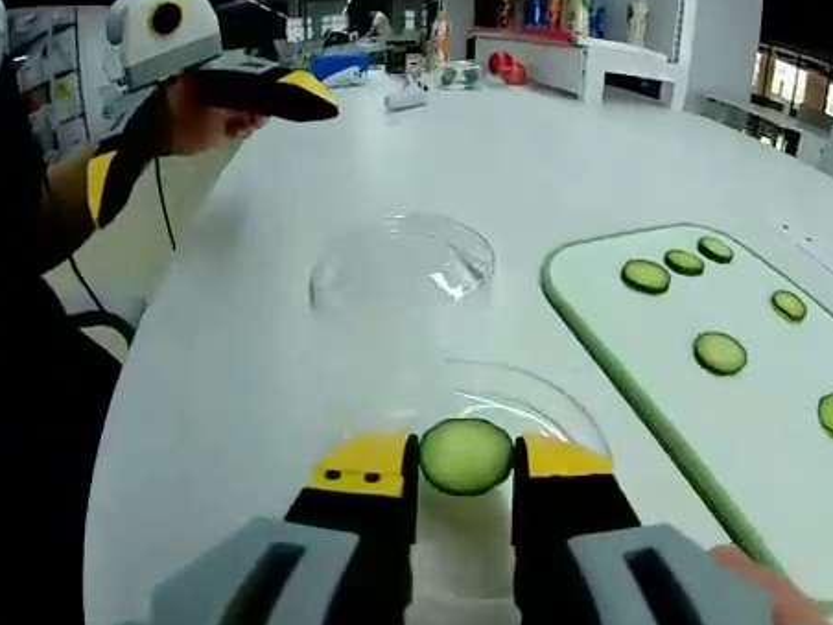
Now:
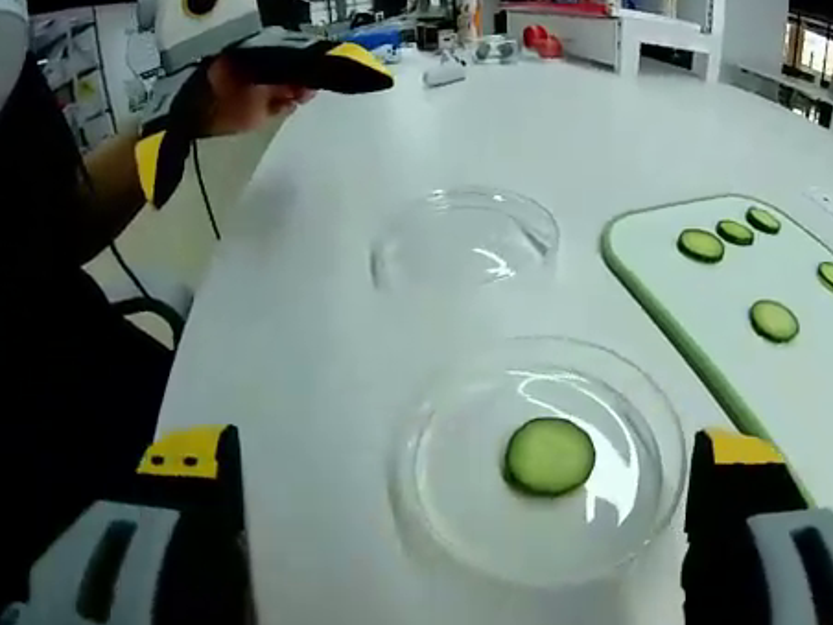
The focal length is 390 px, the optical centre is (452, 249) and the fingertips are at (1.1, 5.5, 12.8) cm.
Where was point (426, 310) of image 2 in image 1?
[358, 335]
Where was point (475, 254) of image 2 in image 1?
[411, 281]
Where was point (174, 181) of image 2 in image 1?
[120, 202]
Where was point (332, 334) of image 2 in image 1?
[267, 356]
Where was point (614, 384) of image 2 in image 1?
[544, 412]
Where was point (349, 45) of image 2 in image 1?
[300, 73]
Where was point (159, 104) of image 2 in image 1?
[116, 122]
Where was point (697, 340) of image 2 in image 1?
[633, 372]
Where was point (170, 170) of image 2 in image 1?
[117, 191]
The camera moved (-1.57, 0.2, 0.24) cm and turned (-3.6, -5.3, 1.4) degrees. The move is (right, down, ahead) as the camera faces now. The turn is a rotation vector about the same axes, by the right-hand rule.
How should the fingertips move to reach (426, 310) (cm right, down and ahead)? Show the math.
In image 1: (358, 335)
Lens distortion: too large to triangulate
Depth ≈ 19.8 cm
Right of the camera = (x - centre x) · depth / focal length = (426 - 452) · 19.8 / 390 = -1.3 cm
Down from the camera = (y - centre y) · depth / focal length = (310 - 249) · 19.8 / 390 = 3.1 cm
From the fingertips = (right, down, depth) - fingertips = (-1.3, 3.1, 19.8) - (1.1, 5.5, 12.8) = (-2.4, -2.4, 7.0) cm
Between the fingers? no
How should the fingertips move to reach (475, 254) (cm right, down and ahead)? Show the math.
In image 1: (411, 281)
Lens distortion: small
Corrected for the turn = (411, 281) rotated by (3.6, 5.3, -1.4) degrees = (448, 257)
Disparity in x = 448 - 475 = -27 px
Pixels from centre = 448 - 452 = -4 px
Depth = (focal length · move right - pixels from centre · move ahead) / disparity = (390 · (-1.57) - (-4) · 0.24) / (-27) = (-612.3 - (-0.96)) / (-27) = -611.34 / (-27) = 22.6 cm
Right of the camera = (x - centre x) · depth / focal length = (475 - 452) · 22.6 / 390 = 1.3 cm
Down from the camera = (y - centre y) · depth / focal length = (254 - 249) · 22.6 / 390 = 0.3 cm
From the fingertips = (right, down, depth) - fingertips = (1.3, 0.3, 22.6) - (1.1, 5.5, 12.8) = (0.2, -5.2, 9.8) cm
Between the fingers? no
